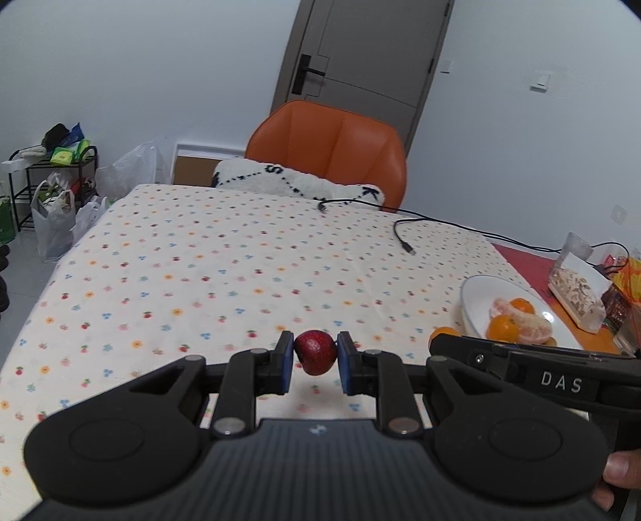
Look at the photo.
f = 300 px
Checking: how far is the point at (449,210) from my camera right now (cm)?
137.9

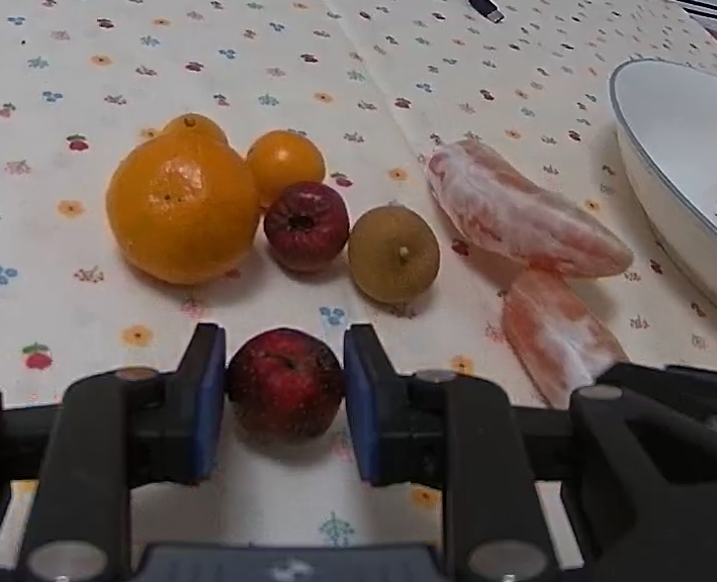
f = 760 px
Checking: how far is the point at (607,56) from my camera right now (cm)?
44.6

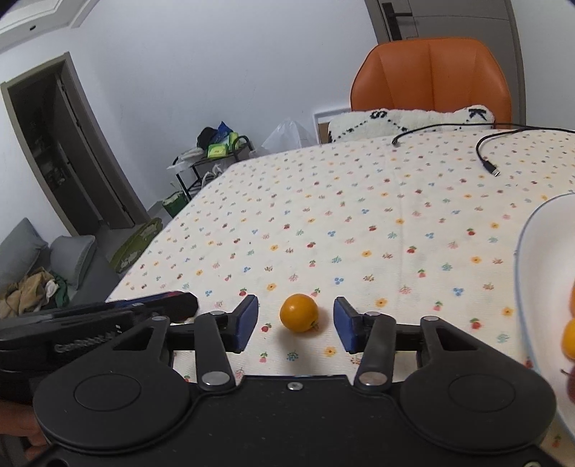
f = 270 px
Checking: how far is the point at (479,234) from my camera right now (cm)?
18.2

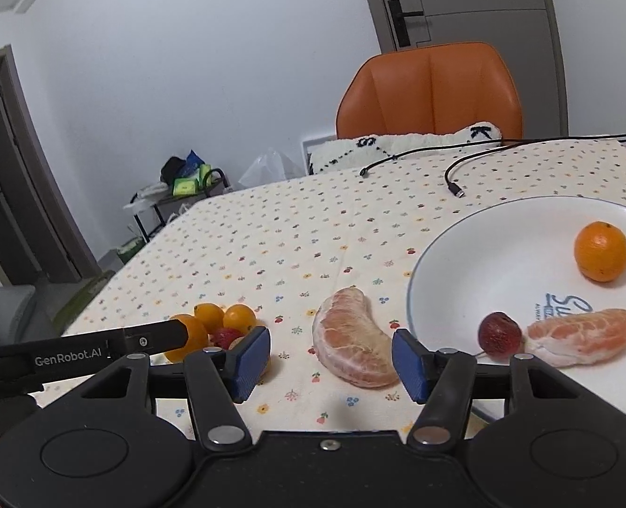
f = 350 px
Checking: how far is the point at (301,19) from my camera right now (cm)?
140.5

